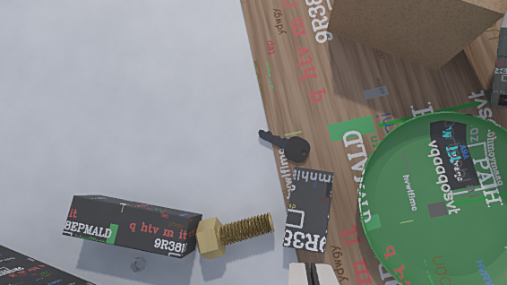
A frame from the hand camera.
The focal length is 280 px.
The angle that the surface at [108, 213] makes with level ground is 0 degrees.
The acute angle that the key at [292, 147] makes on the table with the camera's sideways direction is 27 degrees.
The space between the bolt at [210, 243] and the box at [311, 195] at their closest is 0.3in.
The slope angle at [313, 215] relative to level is 0 degrees.
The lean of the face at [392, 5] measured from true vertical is 0 degrees.
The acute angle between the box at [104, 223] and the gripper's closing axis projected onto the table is 8 degrees.
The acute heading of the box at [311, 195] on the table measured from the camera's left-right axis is 80 degrees.
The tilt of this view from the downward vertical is 12 degrees.
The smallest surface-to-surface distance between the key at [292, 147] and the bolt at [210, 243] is 1.7in.
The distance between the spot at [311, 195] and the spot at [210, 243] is 3.1in.
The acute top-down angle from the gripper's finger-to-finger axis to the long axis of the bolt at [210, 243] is 17 degrees.
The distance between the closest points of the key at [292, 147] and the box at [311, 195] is 0.2in.
